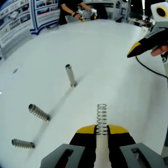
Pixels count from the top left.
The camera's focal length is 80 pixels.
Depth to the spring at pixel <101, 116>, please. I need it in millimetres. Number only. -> 139
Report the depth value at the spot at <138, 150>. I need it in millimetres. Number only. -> 35
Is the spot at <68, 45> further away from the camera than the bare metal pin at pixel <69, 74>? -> yep
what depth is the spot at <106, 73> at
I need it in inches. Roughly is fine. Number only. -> 8
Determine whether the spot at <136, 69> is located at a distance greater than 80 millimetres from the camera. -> yep
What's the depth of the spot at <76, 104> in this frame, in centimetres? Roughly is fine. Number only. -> 16
